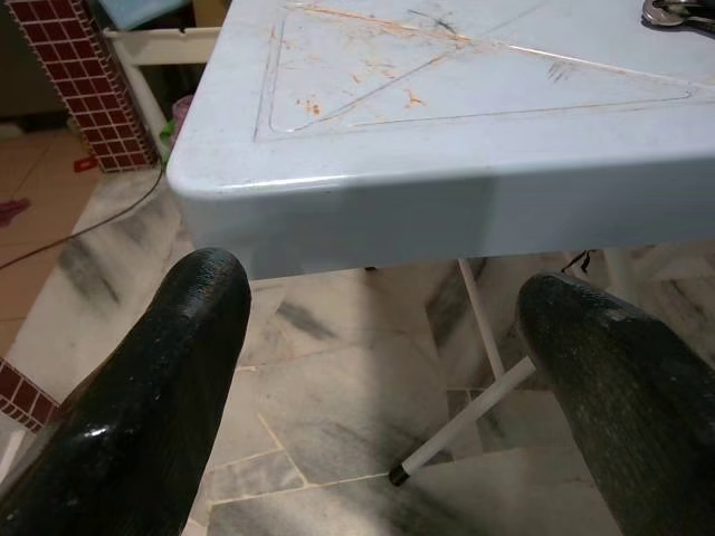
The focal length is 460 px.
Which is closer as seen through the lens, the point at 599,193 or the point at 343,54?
the point at 599,193

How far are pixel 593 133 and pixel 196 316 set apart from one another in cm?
15.2

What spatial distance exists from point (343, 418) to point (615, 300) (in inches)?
33.13

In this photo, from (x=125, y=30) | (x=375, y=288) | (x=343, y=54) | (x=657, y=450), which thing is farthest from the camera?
(x=125, y=30)

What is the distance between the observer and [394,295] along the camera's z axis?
1060 millimetres

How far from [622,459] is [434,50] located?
0.198m

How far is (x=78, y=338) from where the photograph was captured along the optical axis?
1029mm

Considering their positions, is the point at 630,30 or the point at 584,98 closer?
the point at 584,98

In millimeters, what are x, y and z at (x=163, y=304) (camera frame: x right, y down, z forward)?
(-33, 6, 73)

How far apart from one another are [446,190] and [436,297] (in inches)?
35.79

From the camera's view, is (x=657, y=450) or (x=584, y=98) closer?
(x=657, y=450)

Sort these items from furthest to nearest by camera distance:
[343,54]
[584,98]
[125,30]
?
[125,30] > [343,54] > [584,98]

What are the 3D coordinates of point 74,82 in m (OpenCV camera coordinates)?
(-0.813, -0.527, 1.253)

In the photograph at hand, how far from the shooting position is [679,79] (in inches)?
7.20

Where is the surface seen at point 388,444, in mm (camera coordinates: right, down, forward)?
(46, 325, 834)

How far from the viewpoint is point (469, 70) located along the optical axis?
0.198 meters

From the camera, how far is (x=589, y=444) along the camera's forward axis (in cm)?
7.6

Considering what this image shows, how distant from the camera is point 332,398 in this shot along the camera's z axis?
2.949 ft

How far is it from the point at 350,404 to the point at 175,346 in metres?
0.862

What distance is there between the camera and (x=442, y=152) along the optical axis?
159mm

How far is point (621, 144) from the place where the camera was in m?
0.156

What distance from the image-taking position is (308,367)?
0.947 metres

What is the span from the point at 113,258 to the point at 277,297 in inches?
19.62
